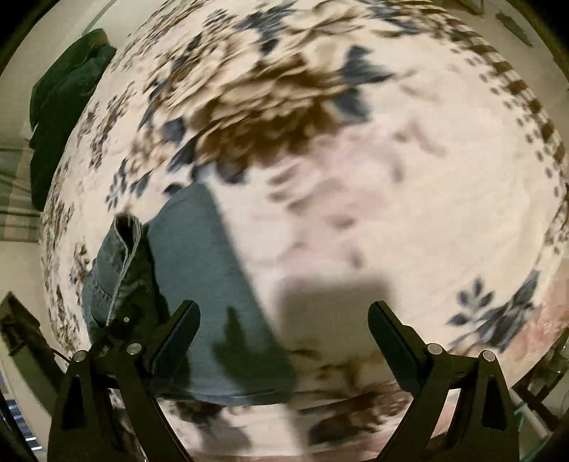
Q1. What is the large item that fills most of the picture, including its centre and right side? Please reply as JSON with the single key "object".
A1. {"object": "bedspread"}

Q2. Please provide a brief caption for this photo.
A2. Gripper above dark grey clothing on floral bedding

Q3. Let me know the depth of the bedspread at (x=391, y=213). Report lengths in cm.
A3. Around 14.6 cm

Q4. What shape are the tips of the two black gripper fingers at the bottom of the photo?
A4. The tips of the gripper fingers are rounded.

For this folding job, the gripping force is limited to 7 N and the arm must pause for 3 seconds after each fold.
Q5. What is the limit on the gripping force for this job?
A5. The gripping force is limited to 7 N.

